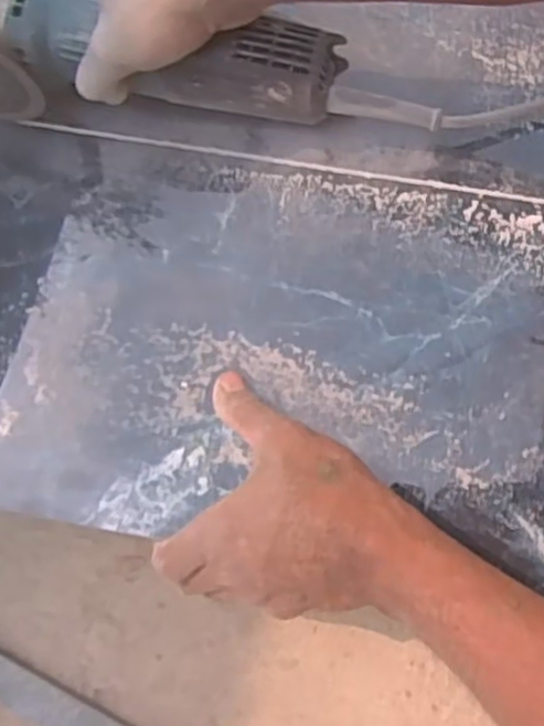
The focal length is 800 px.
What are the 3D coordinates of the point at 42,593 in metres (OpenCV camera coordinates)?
(-0.147, 0.149, 0.588)

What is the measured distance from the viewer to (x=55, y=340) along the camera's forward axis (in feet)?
1.653

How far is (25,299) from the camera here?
1.682ft

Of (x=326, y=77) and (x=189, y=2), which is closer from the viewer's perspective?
(x=189, y=2)

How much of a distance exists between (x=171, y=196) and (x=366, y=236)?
126 mm

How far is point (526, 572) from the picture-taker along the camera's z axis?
42.9cm

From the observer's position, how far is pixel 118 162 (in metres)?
0.525

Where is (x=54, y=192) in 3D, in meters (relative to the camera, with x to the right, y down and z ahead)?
(-0.132, -0.110, 0.525)

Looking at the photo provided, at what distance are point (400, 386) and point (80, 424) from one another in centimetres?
18.4

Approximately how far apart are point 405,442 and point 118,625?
0.244 metres

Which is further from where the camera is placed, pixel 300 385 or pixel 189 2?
pixel 300 385

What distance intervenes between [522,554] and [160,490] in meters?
0.203

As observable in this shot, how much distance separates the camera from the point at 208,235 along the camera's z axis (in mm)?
505

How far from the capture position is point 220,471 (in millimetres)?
471

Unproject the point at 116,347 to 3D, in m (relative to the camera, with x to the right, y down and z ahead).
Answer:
(-0.088, -0.012, 0.496)

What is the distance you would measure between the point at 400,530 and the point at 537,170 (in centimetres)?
24.5

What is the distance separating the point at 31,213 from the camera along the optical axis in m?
0.524

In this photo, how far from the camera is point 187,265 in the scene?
50.1cm

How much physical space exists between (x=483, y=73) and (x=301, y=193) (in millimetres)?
146

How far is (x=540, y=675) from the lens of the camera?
32.5 cm
